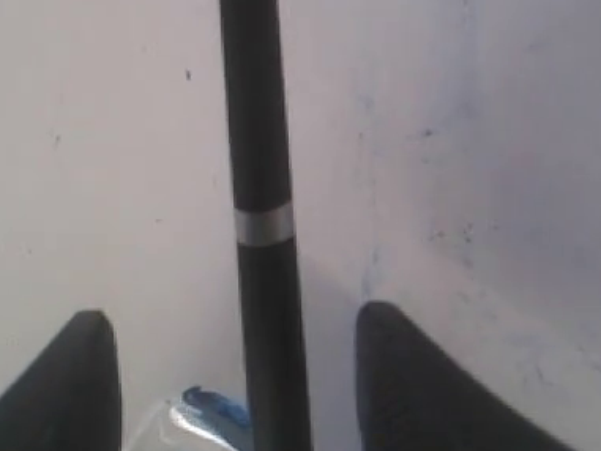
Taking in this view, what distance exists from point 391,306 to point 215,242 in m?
0.061

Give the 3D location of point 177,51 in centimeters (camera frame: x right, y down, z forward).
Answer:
(-3.2, -4.5, 19.8)

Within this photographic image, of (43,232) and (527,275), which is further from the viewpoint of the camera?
(43,232)

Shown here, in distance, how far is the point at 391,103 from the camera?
0.152 meters

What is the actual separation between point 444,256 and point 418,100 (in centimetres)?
3.0

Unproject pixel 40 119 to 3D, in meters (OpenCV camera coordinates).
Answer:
(-0.090, -0.037, 0.260)

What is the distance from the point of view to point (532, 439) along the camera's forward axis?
0.087m

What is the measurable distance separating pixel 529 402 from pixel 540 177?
0.130 ft

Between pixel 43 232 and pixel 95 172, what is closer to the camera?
pixel 95 172

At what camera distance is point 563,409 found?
5.45 inches

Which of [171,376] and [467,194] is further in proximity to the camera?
[171,376]

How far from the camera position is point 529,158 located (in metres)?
0.134

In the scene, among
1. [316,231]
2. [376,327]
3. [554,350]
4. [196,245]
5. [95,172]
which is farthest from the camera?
[95,172]

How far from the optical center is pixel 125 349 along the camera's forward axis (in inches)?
9.48

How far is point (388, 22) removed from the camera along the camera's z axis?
0.490ft

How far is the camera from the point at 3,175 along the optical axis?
0.949 ft

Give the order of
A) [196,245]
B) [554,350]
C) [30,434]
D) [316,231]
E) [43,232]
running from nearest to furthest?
[30,434]
[554,350]
[316,231]
[196,245]
[43,232]

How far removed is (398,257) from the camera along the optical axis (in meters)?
0.157

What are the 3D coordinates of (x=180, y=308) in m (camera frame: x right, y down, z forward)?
(-0.033, 0.023, 0.215)

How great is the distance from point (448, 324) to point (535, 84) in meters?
0.048

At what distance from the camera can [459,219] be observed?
0.146 metres

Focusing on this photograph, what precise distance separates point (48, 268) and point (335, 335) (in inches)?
5.45

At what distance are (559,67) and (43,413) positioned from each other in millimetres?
93
